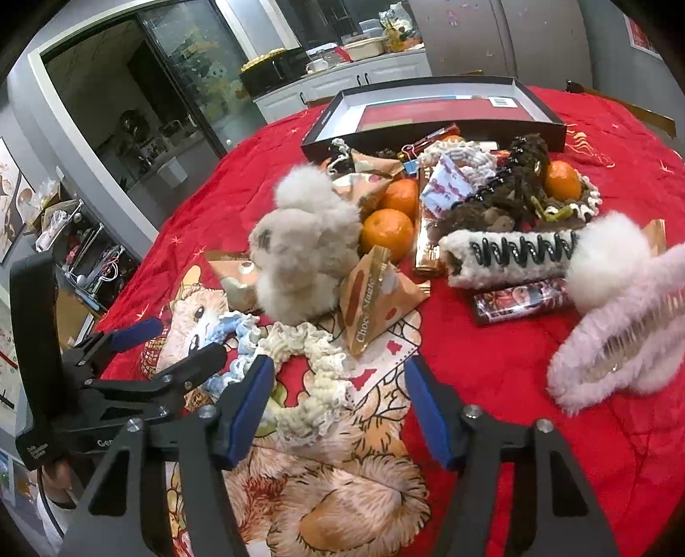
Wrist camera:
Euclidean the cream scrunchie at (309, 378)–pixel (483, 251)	118 millimetres.
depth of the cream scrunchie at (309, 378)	144 millimetres.
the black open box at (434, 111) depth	309 millimetres.
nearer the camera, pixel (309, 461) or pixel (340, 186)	Pixel (309, 461).
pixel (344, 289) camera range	146 millimetres.
